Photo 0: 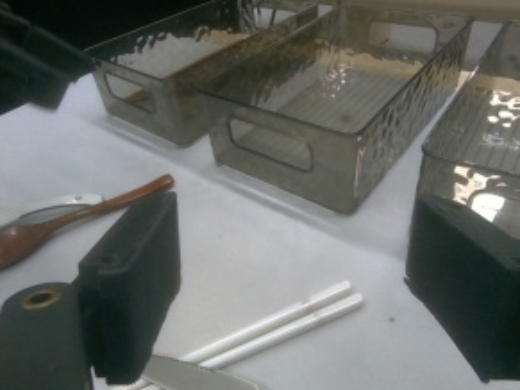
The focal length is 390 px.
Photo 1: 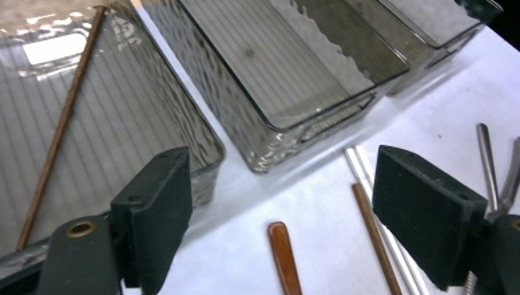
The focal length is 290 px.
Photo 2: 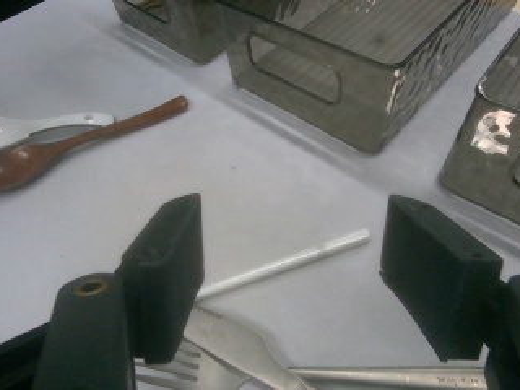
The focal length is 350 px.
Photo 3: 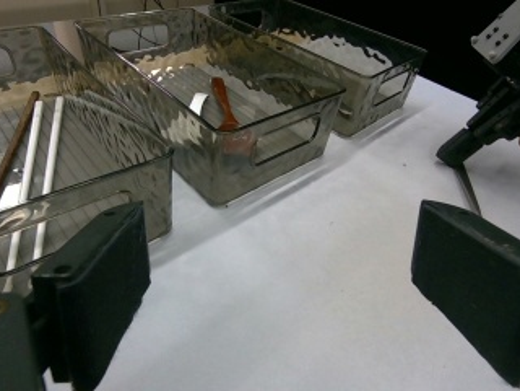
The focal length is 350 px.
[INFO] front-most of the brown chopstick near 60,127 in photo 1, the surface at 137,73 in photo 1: the brown chopstick near 60,127 in photo 1
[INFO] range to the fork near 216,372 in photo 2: 18.1cm
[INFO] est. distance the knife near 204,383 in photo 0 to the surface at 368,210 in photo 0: 17.7cm
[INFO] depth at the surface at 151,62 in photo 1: 23.8cm
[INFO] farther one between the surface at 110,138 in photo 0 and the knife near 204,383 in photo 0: the surface at 110,138 in photo 0
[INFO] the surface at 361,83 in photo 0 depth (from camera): 46.4cm
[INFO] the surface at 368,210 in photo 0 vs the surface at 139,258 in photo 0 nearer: the surface at 139,258 in photo 0
